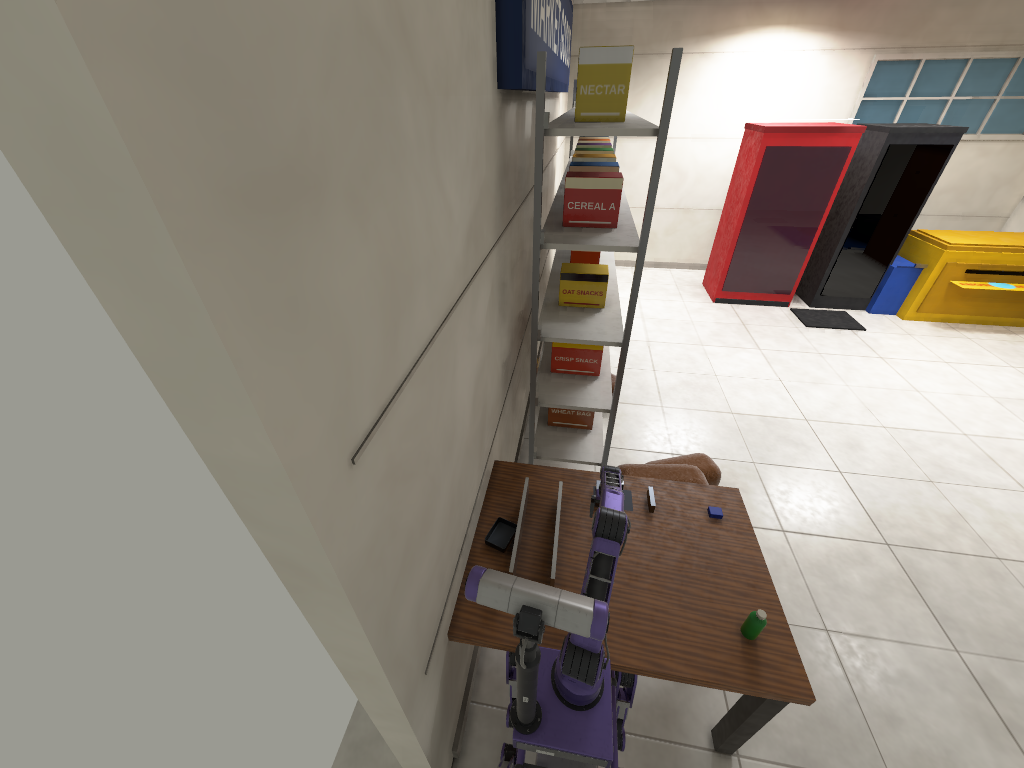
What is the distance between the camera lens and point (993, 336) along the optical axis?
462.1cm

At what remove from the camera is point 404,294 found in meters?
0.823

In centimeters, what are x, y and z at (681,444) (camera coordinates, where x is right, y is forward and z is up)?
(136.7, 324.8, -48.8)

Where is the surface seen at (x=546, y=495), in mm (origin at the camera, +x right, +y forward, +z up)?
(164, 1919, -531)

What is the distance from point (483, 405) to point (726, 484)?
2158mm

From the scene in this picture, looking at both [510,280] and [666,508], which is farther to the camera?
[510,280]

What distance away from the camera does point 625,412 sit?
11.749 feet

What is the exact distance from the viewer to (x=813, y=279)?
525.2 centimetres

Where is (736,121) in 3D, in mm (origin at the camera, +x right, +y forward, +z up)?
(2956, 5303, 3456)

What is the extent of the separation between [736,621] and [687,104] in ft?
20.055

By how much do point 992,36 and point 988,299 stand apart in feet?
9.562

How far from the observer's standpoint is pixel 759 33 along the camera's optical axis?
479.2 cm

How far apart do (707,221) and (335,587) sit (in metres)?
6.846

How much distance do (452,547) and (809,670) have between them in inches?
76.66

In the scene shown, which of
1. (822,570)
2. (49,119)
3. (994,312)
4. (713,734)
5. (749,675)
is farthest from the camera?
(994,312)

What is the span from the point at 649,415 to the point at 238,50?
3.532 metres

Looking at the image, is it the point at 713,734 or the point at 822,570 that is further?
the point at 822,570

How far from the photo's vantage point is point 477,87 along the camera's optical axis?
120.7 cm

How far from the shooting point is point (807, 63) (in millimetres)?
4874

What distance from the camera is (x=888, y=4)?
14.737 ft

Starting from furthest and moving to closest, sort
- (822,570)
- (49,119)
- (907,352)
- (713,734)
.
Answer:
(907,352) > (822,570) > (713,734) > (49,119)

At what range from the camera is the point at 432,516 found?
3.737 feet

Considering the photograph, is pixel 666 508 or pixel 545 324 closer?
pixel 666 508
